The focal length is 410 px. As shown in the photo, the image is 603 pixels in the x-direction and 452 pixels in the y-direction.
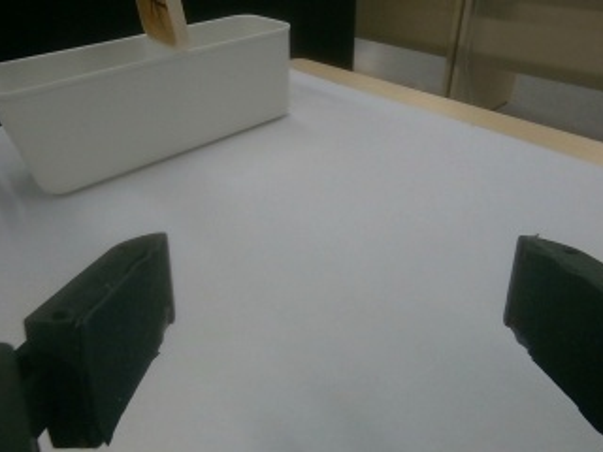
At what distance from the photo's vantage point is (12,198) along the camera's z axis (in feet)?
1.161

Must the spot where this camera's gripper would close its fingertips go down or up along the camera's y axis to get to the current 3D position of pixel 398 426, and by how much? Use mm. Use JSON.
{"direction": "down", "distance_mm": 85}

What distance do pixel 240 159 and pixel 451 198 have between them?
0.194m

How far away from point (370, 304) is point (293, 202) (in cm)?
11.9

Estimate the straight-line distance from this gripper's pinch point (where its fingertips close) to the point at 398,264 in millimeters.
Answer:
167

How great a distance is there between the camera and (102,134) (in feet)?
1.133

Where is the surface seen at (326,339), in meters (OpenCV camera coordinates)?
(0.014, 0.063, 0.225)

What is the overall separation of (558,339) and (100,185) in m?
0.371

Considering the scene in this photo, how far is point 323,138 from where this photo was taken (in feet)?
1.371

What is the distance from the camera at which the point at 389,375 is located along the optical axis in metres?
0.206

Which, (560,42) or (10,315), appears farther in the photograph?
(560,42)

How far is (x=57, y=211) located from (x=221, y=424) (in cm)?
24.2

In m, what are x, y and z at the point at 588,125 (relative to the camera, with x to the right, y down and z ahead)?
(1.363, -0.479, 1.929)

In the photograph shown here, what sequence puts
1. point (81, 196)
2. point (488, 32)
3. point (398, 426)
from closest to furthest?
point (398, 426), point (81, 196), point (488, 32)

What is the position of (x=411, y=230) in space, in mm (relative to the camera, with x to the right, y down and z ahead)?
(80, 3, 296)

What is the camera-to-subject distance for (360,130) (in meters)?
0.430

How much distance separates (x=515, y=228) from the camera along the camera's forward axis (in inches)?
11.45

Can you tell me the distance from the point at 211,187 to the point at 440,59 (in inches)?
80.29

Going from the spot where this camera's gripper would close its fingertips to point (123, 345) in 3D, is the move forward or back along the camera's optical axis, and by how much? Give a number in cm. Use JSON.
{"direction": "back", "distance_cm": 4.3}

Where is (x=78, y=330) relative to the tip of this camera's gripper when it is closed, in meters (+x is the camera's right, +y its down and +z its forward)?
(-0.040, 0.008, -0.054)

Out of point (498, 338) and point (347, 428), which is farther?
point (498, 338)

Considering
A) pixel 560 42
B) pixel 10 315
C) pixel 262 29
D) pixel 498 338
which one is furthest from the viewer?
pixel 560 42

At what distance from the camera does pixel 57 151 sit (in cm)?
33.0

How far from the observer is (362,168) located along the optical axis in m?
0.367

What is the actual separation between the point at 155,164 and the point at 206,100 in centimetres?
7.8

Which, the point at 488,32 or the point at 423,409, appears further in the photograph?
the point at 488,32

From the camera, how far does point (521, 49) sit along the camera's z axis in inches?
60.20
